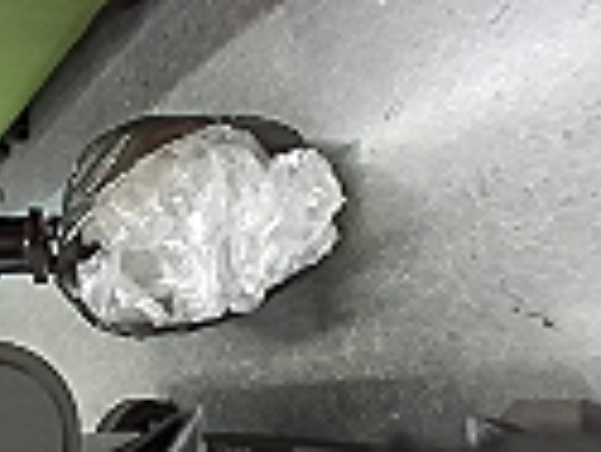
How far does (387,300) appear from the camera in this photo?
19.23 inches

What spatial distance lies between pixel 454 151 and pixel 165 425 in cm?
39.4

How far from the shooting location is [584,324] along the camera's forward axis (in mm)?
387

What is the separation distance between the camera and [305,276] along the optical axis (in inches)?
21.57

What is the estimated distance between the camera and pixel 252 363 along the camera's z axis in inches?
23.89

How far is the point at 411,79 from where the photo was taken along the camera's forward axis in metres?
0.465

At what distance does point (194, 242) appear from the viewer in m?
0.394

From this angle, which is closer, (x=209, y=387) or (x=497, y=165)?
(x=497, y=165)

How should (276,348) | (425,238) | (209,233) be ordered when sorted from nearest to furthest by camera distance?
1. (209,233)
2. (425,238)
3. (276,348)

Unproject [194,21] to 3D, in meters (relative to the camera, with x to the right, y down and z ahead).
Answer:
(-0.159, -0.308, 0.644)

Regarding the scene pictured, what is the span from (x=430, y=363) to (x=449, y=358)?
22 mm

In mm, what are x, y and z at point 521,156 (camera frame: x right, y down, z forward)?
(202, -64, 409)

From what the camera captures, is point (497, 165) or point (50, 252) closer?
point (497, 165)

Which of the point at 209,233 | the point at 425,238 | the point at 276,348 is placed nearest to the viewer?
the point at 209,233

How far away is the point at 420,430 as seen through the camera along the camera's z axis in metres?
0.473

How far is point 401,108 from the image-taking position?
1.548ft

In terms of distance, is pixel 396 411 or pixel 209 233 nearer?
pixel 209 233

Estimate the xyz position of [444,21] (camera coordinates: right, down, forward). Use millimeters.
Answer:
(144, -205, 443)

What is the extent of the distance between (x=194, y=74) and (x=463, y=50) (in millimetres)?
390

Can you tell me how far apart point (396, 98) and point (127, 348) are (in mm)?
642

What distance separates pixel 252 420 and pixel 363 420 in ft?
0.590

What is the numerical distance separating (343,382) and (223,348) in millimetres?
202

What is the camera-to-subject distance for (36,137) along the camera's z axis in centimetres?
97.1
